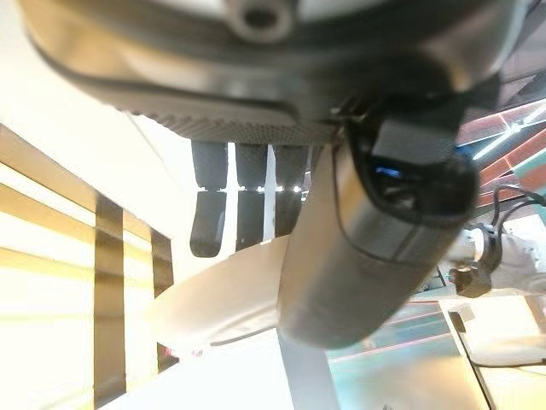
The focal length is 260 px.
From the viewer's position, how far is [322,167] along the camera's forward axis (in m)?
0.07

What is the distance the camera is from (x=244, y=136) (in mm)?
77

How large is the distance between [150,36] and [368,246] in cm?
6.0

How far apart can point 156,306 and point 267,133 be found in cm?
9.7

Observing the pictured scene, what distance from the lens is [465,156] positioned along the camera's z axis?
63 millimetres

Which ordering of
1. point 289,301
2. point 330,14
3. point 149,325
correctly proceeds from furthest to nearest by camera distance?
point 149,325, point 289,301, point 330,14

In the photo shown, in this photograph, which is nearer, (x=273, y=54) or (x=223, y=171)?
(x=273, y=54)

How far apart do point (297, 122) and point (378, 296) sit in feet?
0.16

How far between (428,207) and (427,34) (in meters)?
0.03

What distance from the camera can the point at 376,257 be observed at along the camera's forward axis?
61 millimetres

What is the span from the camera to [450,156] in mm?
60

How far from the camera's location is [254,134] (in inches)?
2.93

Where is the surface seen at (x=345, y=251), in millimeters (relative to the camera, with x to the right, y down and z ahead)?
(14, 8, 62)

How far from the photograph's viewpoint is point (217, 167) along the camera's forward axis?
0.12 m

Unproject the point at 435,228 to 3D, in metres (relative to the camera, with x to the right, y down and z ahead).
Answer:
(0.032, 0.002, 0.055)

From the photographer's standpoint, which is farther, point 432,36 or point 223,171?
point 223,171

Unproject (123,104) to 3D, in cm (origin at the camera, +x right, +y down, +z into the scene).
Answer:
(-3.8, -2.6, 6.1)

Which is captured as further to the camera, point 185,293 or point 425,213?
point 185,293

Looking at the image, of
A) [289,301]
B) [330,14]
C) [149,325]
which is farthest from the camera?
[149,325]

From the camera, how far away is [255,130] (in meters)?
0.07

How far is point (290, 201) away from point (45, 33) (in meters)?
0.10

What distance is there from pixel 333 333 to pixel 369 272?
33 millimetres

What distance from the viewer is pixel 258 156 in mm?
115
